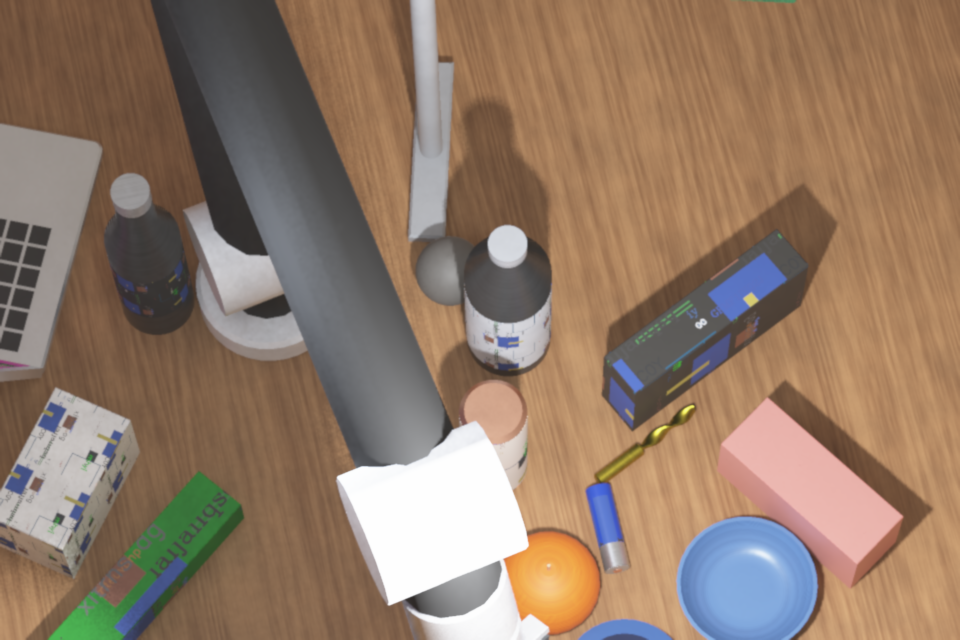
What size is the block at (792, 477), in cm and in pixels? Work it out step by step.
Physical size: about 15.4 cm
Endpoints: (736, 428), (881, 556)
Size in pixels = sqrt((881 - 736)^2 + (556 - 428)^2) = 193 px
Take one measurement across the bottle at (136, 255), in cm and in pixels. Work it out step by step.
Physical size: about 5.9 cm
Endpoints: (109, 263), (182, 243)
Size in pixels = sqrt((182 - 109)^2 + (263 - 243)^2) = 76 px
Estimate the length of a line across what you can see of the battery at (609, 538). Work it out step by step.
Physical size: about 7.3 cm
Endpoints: (597, 485), (618, 572)
Size in pixels = sqrt((618 - 597)^2 + (572 - 485)^2) = 89 px
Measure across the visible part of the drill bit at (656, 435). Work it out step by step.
Physical size: about 10.1 cm
Endpoints: (596, 481), (694, 408)
Size in pixels = sqrt((694 - 596)^2 + (481 - 408)^2) = 122 px
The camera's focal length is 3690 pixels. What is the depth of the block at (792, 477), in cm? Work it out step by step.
Depth = focal length * physical size / size in pixels = 3690 * 15.4 / 193 = 294.4 cm
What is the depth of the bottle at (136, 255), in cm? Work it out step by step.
Depth = focal length * physical size / size in pixels = 3690 * 5.9 / 76 = 286.5 cm
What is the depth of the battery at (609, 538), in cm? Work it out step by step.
Depth = focal length * physical size / size in pixels = 3690 * 7.3 / 89 = 302.7 cm
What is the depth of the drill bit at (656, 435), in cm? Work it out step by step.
Depth = focal length * physical size / size in pixels = 3690 * 10.1 / 122 = 305.5 cm
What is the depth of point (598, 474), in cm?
296.2
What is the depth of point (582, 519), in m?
2.96
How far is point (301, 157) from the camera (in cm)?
244.0
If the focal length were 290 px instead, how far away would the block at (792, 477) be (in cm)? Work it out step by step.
Depth = focal length * physical size / size in pixels = 290 * 15.4 / 193 = 23.1 cm
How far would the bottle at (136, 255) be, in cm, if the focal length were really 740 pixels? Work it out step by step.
Depth = focal length * physical size / size in pixels = 740 * 5.9 / 76 = 57.4 cm
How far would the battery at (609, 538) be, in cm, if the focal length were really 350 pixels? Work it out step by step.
Depth = focal length * physical size / size in pixels = 350 * 7.3 / 89 = 28.7 cm
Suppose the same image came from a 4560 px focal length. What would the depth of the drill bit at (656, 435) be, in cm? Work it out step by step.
Depth = focal length * physical size / size in pixels = 4560 * 10.1 / 122 = 377.5 cm
